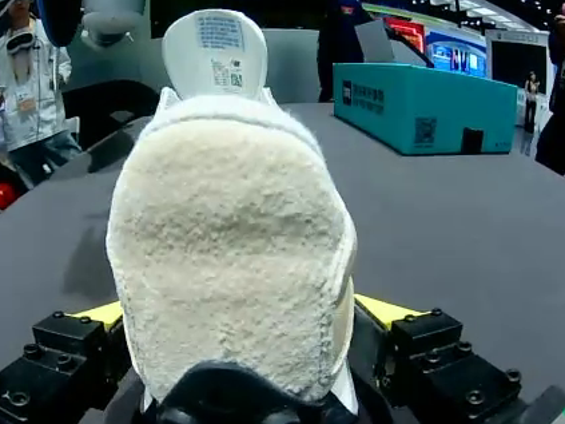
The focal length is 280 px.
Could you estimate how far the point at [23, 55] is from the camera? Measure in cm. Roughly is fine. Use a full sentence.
Seen from the camera, the point at [23, 55] lies at a depth of 79 centimetres.

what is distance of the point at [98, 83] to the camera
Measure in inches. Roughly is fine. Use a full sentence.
Relative to the camera, the point at [98, 83] sits at a depth of 81 inches.

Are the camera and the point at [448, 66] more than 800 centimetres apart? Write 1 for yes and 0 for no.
0

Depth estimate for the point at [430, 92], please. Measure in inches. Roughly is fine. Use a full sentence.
In this image, the depth of the point at [430, 92] is roughly 14 inches.

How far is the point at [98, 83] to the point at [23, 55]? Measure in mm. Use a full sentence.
The real-world distance between the point at [98, 83] and the point at [23, 55] is approximately 1407 millimetres.

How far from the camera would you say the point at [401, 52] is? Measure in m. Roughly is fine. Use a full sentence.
From where the picture was taken, the point at [401, 52] is about 2.38 metres away.

